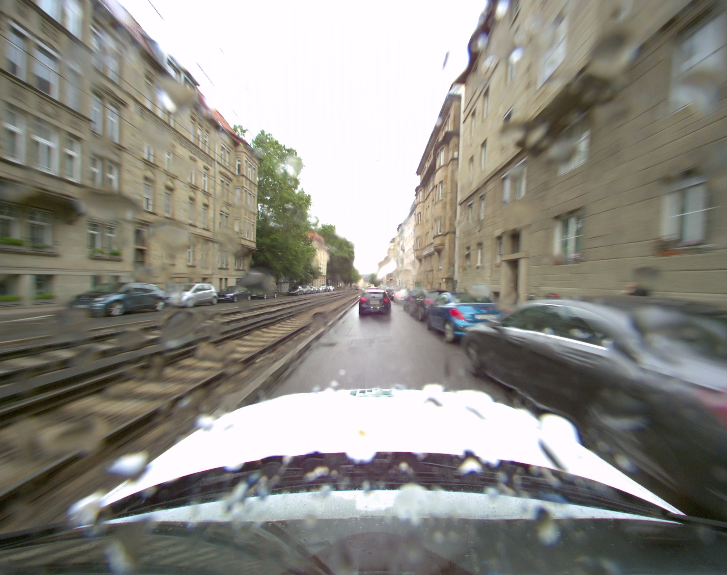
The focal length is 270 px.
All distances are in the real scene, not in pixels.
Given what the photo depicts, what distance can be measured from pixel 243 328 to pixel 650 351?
987 centimetres

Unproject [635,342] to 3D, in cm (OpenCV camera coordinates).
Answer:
(211, 44, 215)

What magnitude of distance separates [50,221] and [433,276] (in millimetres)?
29057

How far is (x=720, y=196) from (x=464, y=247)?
15186 millimetres

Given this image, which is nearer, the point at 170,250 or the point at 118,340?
the point at 118,340

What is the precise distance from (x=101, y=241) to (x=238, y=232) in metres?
15.1

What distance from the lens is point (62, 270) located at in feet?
46.6

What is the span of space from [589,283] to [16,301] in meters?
23.1

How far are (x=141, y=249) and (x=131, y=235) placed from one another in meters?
1.44

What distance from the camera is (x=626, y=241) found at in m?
7.26

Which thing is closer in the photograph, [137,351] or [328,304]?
[137,351]

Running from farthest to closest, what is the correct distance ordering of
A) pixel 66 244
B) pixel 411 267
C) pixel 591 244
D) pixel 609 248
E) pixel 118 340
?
pixel 411 267 → pixel 66 244 → pixel 591 244 → pixel 609 248 → pixel 118 340

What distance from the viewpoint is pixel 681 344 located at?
1.98m

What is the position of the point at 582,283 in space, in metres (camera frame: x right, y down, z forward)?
(6.90, -0.07, 8.78)

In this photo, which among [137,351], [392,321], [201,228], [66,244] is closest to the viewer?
[137,351]

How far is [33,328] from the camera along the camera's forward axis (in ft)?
29.3

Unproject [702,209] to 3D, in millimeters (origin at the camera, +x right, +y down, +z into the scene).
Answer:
(7110, -1612, 5796)

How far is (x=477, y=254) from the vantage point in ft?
58.8

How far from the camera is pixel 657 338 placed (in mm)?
2018

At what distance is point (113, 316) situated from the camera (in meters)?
12.2

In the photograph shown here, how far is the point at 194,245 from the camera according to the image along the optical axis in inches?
974

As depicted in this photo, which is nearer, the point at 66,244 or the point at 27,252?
the point at 27,252

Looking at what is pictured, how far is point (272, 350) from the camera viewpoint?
6578 mm
